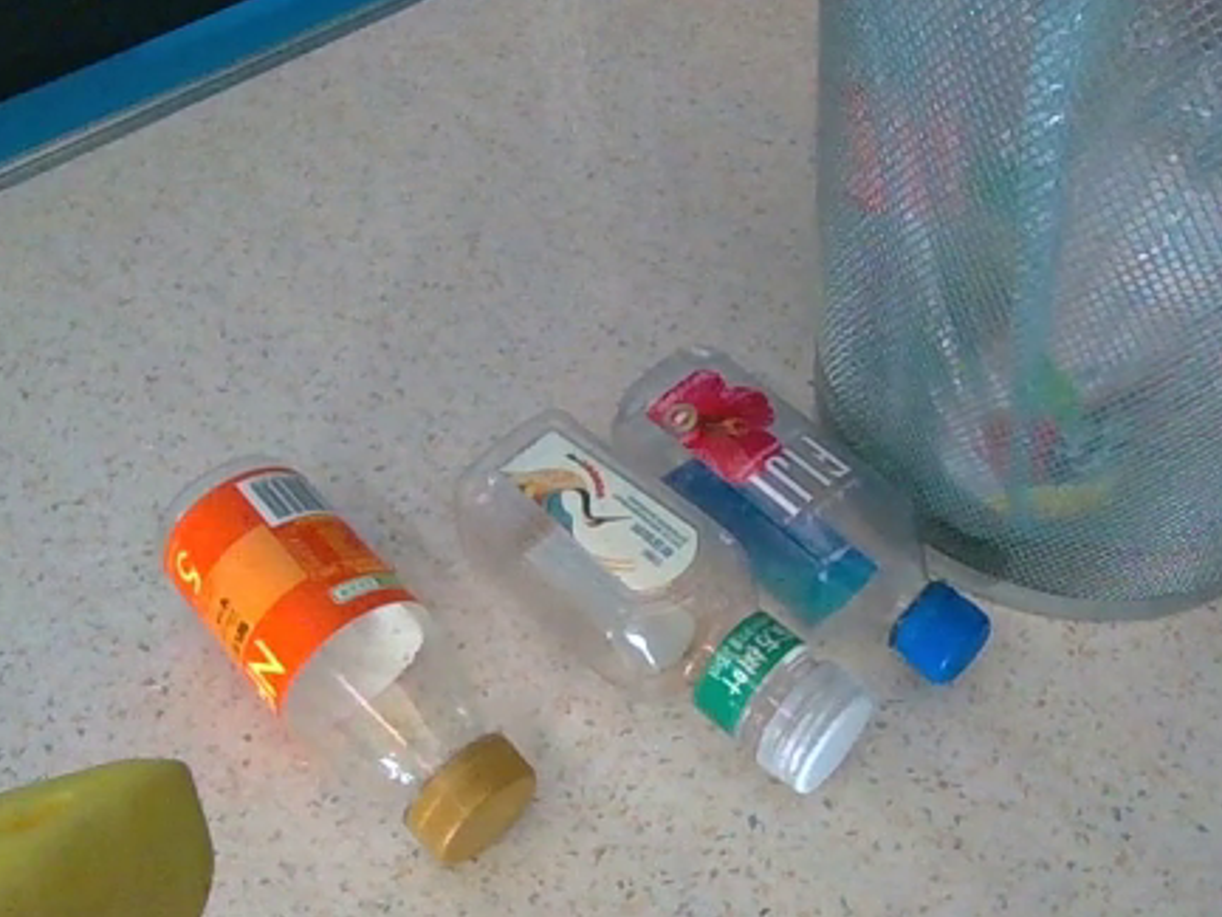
Question: narrower than 60 mm, the gold cap?
Answer: yes

Question: Estimate the distance that separates the orange-label bottle at (261,560) and the gold cap at (481,788). Answer in a sentence.
Answer: In the real scene, the orange-label bottle at (261,560) and the gold cap at (481,788) are separated by 108 mm, point to point.

